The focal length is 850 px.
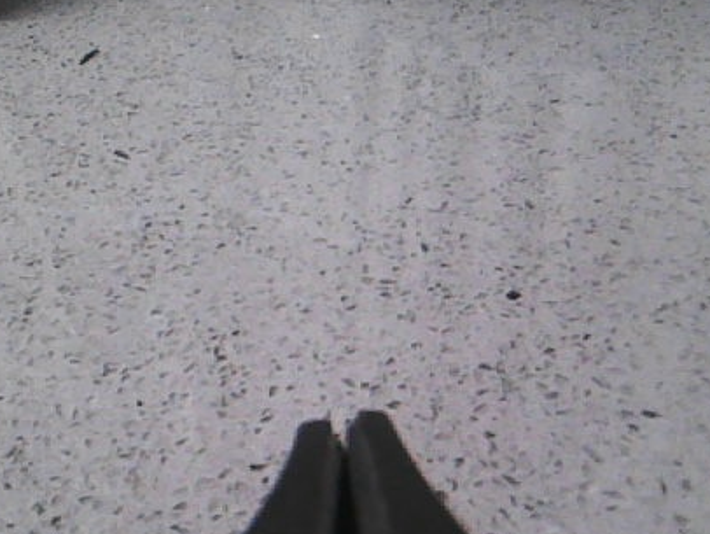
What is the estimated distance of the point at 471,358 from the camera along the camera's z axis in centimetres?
18.9

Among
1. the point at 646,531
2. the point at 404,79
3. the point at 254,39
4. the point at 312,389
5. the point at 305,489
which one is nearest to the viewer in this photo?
the point at 305,489

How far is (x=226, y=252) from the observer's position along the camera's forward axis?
0.725 feet

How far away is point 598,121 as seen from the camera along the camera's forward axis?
264mm

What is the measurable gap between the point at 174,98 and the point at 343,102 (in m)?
0.058

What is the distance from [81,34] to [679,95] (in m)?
0.220

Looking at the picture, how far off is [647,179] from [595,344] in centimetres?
7.0

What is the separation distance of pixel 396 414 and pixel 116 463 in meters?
0.057

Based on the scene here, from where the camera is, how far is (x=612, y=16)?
323 mm

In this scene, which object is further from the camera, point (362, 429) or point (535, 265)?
point (535, 265)

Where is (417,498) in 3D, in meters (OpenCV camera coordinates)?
(0.006, 0.024, 0.090)

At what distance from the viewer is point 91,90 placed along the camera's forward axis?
0.966 ft

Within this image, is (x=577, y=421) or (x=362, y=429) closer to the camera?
(x=362, y=429)

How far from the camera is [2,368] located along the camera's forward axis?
7.55 inches

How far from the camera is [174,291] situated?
0.689 feet

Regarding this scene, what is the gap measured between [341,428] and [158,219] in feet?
0.297

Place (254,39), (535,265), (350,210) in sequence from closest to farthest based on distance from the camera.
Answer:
(535,265)
(350,210)
(254,39)

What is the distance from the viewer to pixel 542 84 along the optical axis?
28.5 centimetres

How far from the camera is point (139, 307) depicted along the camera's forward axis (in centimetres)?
20.6

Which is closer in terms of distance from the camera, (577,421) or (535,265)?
(577,421)

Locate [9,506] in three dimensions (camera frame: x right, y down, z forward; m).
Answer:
(-0.065, 0.045, 0.163)

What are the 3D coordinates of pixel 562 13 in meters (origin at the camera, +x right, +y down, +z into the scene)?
(0.079, -0.097, 0.328)

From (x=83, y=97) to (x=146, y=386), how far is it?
0.464 ft
